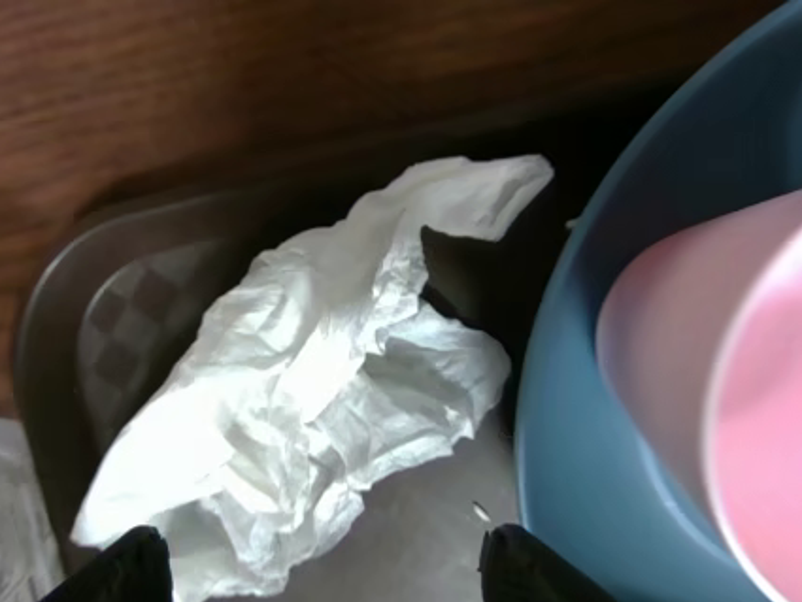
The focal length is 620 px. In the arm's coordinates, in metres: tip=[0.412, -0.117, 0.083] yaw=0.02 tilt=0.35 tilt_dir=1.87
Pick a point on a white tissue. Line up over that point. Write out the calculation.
White tissue: at (329, 387)
Going straight down, the gripper lands at: (340, 439)
Offset right in the picture ~ -0.003 m
Offset up in the picture ~ 0.013 m
Picture right, in the arm's axes = (cos(yaw), sin(yaw)) = (cos(0.02), sin(0.02)) = (1.000, 0.020)
Picture up, in the arm's axes = (-sin(yaw), cos(yaw)) = (-0.020, 1.000)
Move = offset right * picture right + offset up * picture up = -0.003 * (1.000, 0.020) + 0.013 * (-0.020, 1.000) = (-0.003, 0.013) m
New position = tip + move = (0.412, -0.117) + (-0.003, 0.013) = (0.409, -0.104) m
Length of the move = sqrt((-0.003)**2 + 0.013**2) = 0.013 m
Lined up already (within 0.02 m)? 0.013 < 0.02, so yes
